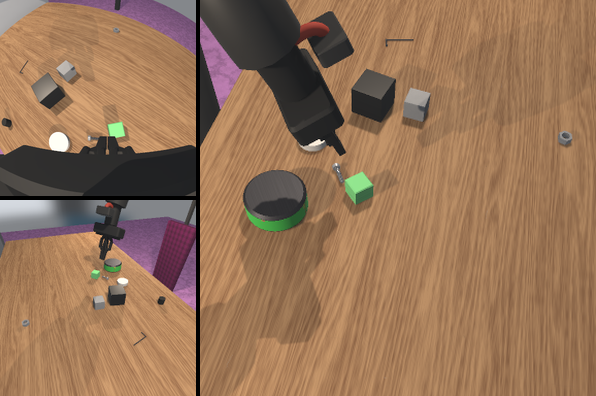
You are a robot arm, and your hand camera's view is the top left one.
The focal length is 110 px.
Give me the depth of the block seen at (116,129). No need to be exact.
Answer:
Around 8 inches
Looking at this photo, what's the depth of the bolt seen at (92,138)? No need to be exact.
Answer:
Around 9 inches
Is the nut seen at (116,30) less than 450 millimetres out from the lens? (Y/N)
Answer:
Y
